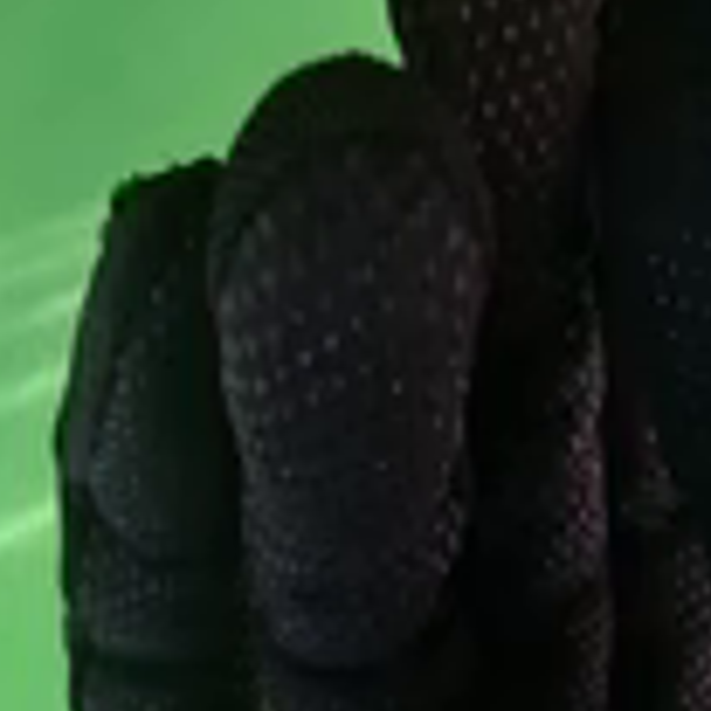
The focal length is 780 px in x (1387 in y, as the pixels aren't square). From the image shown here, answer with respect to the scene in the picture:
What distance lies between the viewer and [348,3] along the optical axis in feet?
3.934

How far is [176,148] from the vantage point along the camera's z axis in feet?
3.746

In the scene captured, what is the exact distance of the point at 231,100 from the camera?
1155 mm

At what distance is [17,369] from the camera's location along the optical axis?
1.130 meters
